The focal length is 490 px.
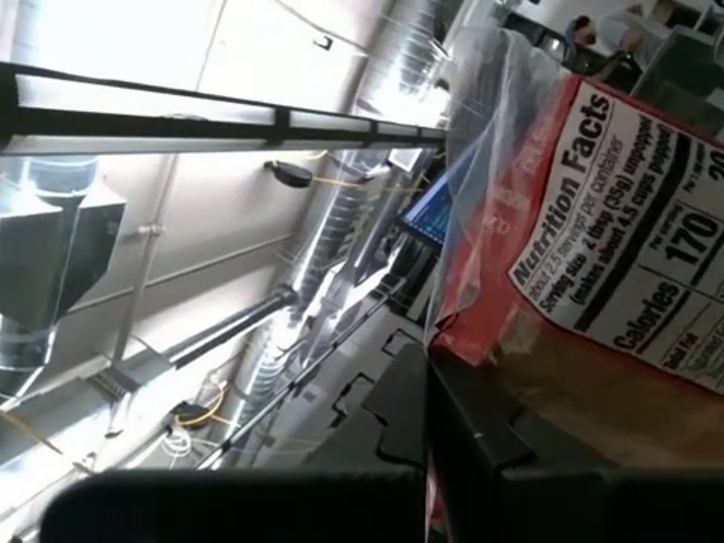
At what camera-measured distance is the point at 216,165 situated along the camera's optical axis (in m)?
3.06

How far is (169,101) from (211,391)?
3680mm

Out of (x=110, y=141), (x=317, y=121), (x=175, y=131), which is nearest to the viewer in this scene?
(x=110, y=141)

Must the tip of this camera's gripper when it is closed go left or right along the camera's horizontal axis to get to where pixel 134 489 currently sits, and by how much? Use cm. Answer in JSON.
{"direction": "left", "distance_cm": 3.0}

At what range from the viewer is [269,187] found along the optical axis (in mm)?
3734

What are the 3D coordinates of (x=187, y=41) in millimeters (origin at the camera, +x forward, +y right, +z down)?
(2126, -749, -990)

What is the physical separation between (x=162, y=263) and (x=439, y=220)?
253.1 centimetres

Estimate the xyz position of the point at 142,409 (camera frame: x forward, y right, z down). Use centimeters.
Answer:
(352.9, -157.5, 99.2)

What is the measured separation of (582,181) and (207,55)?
8.272 feet

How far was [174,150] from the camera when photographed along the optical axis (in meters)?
1.64

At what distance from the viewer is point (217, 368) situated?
4.58 meters

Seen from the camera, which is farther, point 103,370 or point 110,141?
point 103,370

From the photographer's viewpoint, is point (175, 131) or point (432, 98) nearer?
point (175, 131)

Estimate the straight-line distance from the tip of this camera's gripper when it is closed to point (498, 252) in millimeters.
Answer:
32

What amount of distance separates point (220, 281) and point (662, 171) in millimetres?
4018

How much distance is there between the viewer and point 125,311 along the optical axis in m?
3.15

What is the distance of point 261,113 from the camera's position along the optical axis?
76.19 inches

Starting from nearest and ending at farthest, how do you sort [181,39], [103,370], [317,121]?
1. [181,39]
2. [317,121]
3. [103,370]

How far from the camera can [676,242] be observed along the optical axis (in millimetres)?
108

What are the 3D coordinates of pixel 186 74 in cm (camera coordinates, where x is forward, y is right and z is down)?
(220.4, -78.3, -87.8)

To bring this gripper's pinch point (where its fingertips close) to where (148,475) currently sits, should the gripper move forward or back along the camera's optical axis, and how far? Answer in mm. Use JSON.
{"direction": "back", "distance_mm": 73}

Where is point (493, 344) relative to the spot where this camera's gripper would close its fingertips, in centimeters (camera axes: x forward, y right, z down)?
(0.3, 1.7, -0.3)

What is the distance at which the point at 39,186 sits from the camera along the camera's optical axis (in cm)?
171.6

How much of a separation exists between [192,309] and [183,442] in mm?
1552

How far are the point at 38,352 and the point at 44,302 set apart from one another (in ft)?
0.97

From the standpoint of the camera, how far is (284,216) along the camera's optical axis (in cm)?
421.6
